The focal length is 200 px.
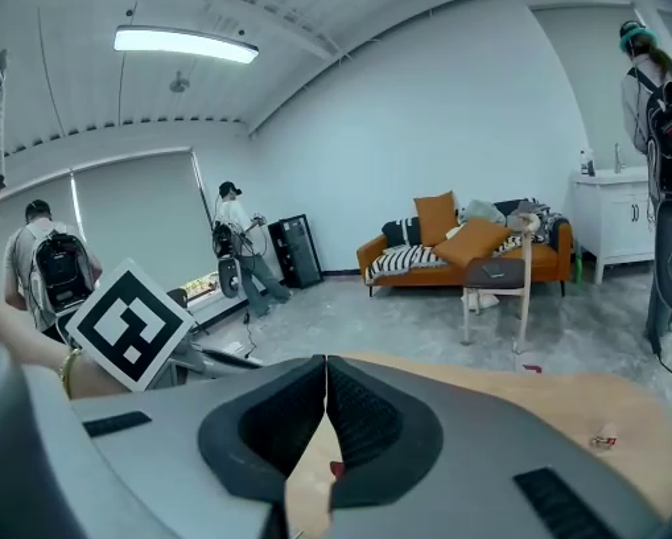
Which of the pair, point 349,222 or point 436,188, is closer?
point 436,188

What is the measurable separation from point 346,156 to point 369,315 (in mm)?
1828

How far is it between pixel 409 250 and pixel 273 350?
1.554 m

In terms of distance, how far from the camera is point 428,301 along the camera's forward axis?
1.647 metres

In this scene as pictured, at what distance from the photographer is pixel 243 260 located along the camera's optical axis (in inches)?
86.10

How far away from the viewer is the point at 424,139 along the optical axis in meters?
1.677

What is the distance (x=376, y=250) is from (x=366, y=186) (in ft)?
2.597

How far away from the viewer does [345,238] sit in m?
2.638

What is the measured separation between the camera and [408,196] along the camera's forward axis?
199.5 cm

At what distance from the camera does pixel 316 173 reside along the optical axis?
2.497m

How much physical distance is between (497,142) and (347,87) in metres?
1.714

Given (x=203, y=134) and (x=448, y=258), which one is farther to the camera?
(x=203, y=134)

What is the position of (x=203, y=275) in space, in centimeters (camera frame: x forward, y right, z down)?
(250.6, -187.8, 10.0)

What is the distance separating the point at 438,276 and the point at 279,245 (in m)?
2.229

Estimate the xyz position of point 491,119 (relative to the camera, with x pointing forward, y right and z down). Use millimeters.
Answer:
(1263, 1429, -1327)

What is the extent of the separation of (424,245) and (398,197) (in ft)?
2.071

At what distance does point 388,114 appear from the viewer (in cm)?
174.5

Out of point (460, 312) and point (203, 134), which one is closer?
point (460, 312)

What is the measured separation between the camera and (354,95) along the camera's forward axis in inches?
71.87

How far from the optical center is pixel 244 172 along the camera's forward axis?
283.5 centimetres

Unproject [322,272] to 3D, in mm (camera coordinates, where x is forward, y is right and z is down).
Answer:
(3084, -204, 53)
